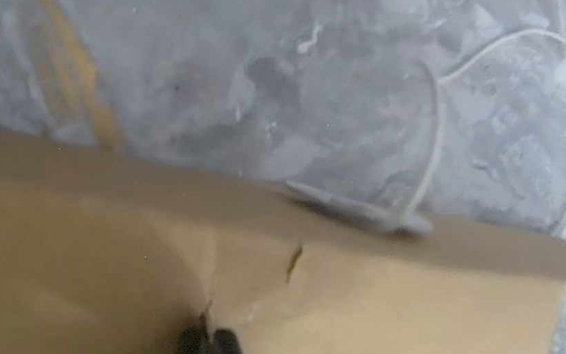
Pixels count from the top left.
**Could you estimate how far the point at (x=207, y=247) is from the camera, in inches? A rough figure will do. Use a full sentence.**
The estimated depth of the point at (x=207, y=247) from the camera is 4 in.

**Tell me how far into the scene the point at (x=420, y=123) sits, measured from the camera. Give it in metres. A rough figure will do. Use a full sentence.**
From the viewpoint of this photo, the point at (x=420, y=123) is 0.13 m away.

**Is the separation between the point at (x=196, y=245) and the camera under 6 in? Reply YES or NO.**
YES.

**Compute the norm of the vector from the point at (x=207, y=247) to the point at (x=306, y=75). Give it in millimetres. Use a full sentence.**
The actual distance between the point at (x=207, y=247) and the point at (x=306, y=75) is close to 41 mm.

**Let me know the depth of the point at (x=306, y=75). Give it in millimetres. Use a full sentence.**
The range from the camera to the point at (x=306, y=75) is 102 mm.

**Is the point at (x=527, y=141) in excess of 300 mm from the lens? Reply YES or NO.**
NO.

